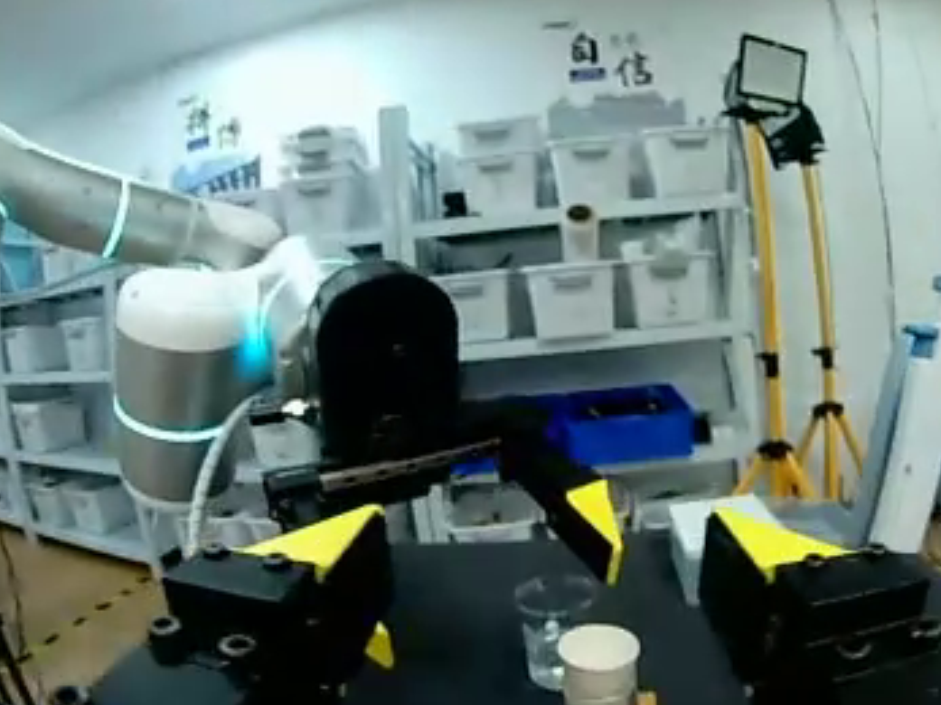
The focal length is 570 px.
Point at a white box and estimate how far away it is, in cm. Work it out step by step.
Pixel: (570, 294)
Edges: (532, 303), (610, 297)
Apparent span = √((610 - 532)² + (303 - 297)²) = 78 px
Physical span ≈ 24.5 cm
Depth = focal length · physical span / apparent span = 570 · 24.5 / 78 = 179.0 cm
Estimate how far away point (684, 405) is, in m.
1.905
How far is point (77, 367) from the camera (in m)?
1.953
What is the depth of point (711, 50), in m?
2.332
